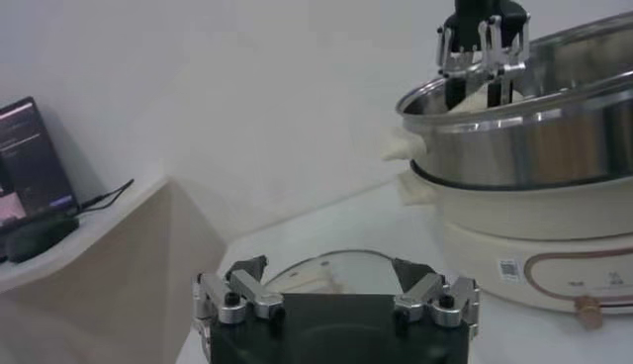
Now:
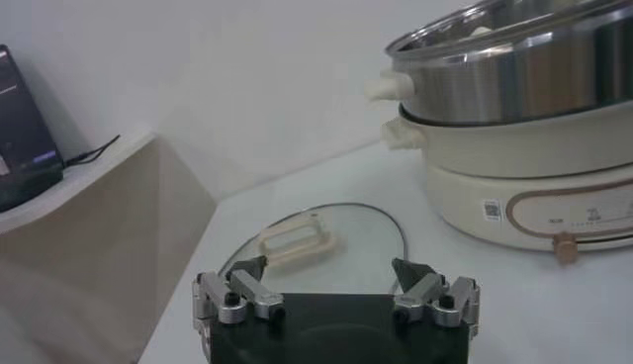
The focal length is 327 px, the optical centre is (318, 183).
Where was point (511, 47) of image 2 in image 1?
[521, 120]
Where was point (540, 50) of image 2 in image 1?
[550, 124]
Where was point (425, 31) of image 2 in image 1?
[432, 85]
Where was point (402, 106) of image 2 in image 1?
[414, 162]
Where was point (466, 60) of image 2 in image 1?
[477, 129]
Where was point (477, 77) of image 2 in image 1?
[488, 145]
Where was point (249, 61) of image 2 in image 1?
[261, 108]
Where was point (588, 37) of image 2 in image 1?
[598, 114]
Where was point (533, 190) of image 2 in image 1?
[550, 252]
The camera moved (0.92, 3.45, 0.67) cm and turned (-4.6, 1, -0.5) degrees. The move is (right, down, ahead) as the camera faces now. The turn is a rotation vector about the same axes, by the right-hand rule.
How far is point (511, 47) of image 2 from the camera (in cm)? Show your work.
Match in image 1: (521, 120)
Lens distortion: small
Corrected for the turn = (521, 120) rotated by (4.6, -1, 0.5) degrees = (518, 95)
Shift in y = 95 − 47 = 48 px
Pixels from centre = 95 − 183 = -88 px
Depth = (focal length × move down − pixels from centre × move ahead) / shift = (327 × 3.45 − (-88) × 0.67) / 48 = (1128.15 − (-58.96)) / 48 = 1187.11 / 48 = 24.7 cm
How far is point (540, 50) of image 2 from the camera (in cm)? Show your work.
Match in image 1: (550, 124)
Lens distortion: small
Corrected for the turn = (550, 124) rotated by (4.6, -1, 0.5) degrees = (546, 99)
Shift in y = 99 − 50 = 49 px
Pixels from centre = 99 − 183 = -84 px
Depth = (focal length × move down − pixels from centre × move ahead) / shift = (327 × 3.45 − (-84) × 0.67) / 49 = (1128.15 − (-56.28)) / 49 = 1184.43 / 49 = 24.2 cm
